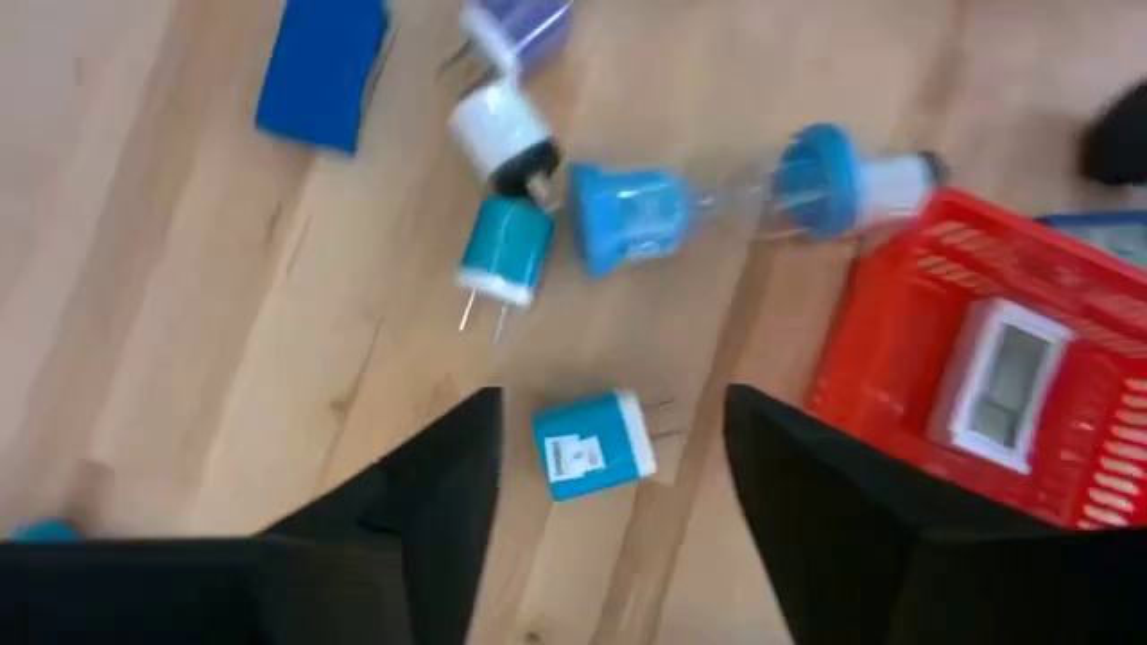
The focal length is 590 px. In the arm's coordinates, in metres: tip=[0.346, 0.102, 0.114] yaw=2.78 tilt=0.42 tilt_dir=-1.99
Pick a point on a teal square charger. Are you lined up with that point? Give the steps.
Teal square charger: at (592, 445)
Going straight down, the gripper lands at: (589, 382)
Offset right in the image ~ -0.001 m
Offset up in the image ~ -0.021 m
Image right, in the arm's axes = (cos(yaw), sin(yaw)) = (cos(2.78), sin(2.78)) = (-0.935, 0.354)
Image up, in the arm's axes = (-sin(yaw), cos(yaw)) = (-0.354, -0.935)
Move = offset right * image right + offset up * image up = -0.001 * (-0.935, 0.354) + (-0.021) * (-0.354, -0.935) = (0.008, 0.019) m
Goal = tip + move = (0.346, 0.102) + (0.008, 0.019) = (0.354, 0.121) m
Distance to move = sqrt(0.008**2 + 0.019**2) = 0.021 m
Lined up (within 0.02 m)? 0.021 >= 0.02, so no
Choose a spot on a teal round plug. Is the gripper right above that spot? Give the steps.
Teal round plug: at (502, 251)
Going straight down, the gripper lands at: (589, 382)
Offset right in the image ~ -0.032 m
Offset up in the image ~ 0.048 m
Image right, in the arm's axes = (cos(yaw), sin(yaw)) = (cos(2.78), sin(2.78)) = (-0.935, 0.354)
Image up, in the arm's axes = (-sin(yaw), cos(yaw)) = (-0.354, -0.935)
Move = offset right * image right + offset up * image up = -0.032 * (-0.935, 0.354) + 0.048 * (-0.354, -0.935) = (0.013, -0.056) m
Goal = tip + move = (0.346, 0.102) + (0.013, -0.056) = (0.359, 0.046) m
Distance to move = sqrt(0.013**2 + (-0.056)**2) = 0.057 m
Lined up (within 0.02 m)? 0.057 >= 0.02, so no
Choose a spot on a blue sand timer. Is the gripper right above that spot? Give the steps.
Blue sand timer: at (719, 197)
Going straight down, the gripper lands at: (589, 382)
Offset right in the image ~ 0.055 m
Offset up in the image ~ 0.076 m
Image right, in the arm's axes = (cos(yaw), sin(yaw)) = (cos(2.78), sin(2.78)) = (-0.935, 0.354)
Image up, in the arm's axes = (-sin(yaw), cos(yaw)) = (-0.354, -0.935)
Move = offset right * image right + offset up * image up = 0.055 * (-0.935, 0.354) + 0.076 * (-0.354, -0.935) = (-0.078, -0.052) m
Goal = tip + move = (0.346, 0.102) + (-0.078, -0.052) = (0.268, 0.050) m
Distance to move = sqrt((-0.078)**2 + (-0.052)**2) = 0.094 m
Lined up (within 0.02 m)? 0.094 >= 0.02, so no
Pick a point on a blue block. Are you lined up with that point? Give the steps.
Blue block: at (323, 72)
Going straight down, the gripper lands at: (589, 382)
Offset right in the image ~ -0.101 m
Offset up in the image ~ 0.117 m
Image right, in the arm's axes = (cos(yaw), sin(yaw)) = (cos(2.78), sin(2.78)) = (-0.935, 0.354)
Image up, in the arm's axes = (-sin(yaw), cos(yaw)) = (-0.354, -0.935)
Move = offset right * image right + offset up * image up = -0.101 * (-0.935, 0.354) + 0.117 * (-0.354, -0.935) = (0.053, -0.145) m
Goal = tip + move = (0.346, 0.102) + (0.053, -0.145) = (0.399, -0.043) m
Distance to move = sqrt(0.053**2 + (-0.145)**2) = 0.154 m
Lined up (within 0.02 m)? 0.154 >= 0.02, so no
